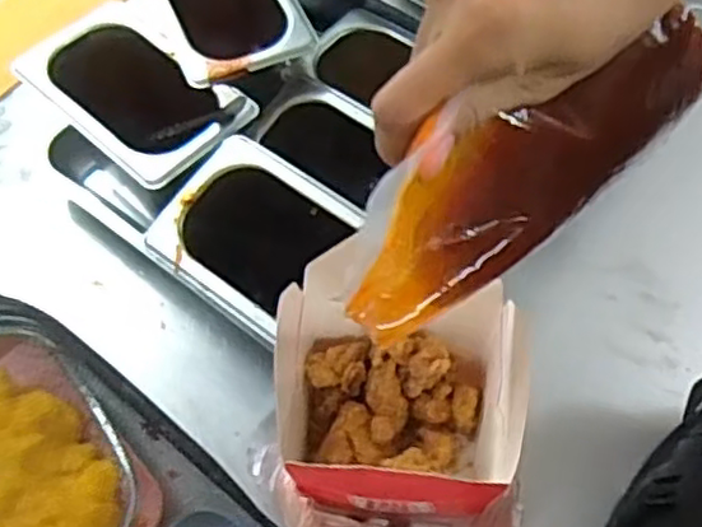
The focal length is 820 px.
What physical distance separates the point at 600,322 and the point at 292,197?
11.24 inches

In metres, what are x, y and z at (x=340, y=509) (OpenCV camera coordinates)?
(-0.005, 0.118, 0.390)

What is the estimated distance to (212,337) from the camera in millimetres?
722

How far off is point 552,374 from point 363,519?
350mm

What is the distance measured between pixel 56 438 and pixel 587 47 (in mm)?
516

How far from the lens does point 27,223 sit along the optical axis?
2.524 feet

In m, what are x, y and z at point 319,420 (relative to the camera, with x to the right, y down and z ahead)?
(-0.017, 0.082, 0.425)

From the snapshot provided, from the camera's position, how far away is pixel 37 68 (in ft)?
2.203

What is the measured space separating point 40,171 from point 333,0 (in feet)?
1.053

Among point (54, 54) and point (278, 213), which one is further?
point (54, 54)

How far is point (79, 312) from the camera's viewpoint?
71.3cm

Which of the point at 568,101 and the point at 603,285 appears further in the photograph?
the point at 603,285

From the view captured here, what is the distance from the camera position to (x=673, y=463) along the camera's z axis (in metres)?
0.501

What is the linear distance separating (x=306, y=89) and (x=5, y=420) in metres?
0.361

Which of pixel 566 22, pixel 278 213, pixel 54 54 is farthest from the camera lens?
pixel 54 54

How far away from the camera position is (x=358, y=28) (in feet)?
2.434

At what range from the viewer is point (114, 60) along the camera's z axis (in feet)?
2.330

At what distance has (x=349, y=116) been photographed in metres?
0.689

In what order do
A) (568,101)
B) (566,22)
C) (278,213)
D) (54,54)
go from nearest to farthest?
(566,22) < (568,101) < (278,213) < (54,54)

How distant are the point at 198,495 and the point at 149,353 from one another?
134 millimetres

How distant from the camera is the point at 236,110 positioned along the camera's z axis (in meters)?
0.642

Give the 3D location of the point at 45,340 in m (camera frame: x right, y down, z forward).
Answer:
(-0.242, 0.061, 0.652)

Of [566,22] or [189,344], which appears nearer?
[566,22]
